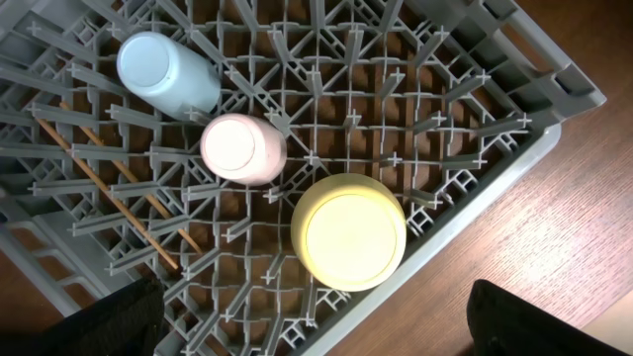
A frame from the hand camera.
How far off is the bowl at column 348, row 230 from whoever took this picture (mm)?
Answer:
292 millimeters.
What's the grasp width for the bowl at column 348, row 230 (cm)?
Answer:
About 10.6 centimeters.
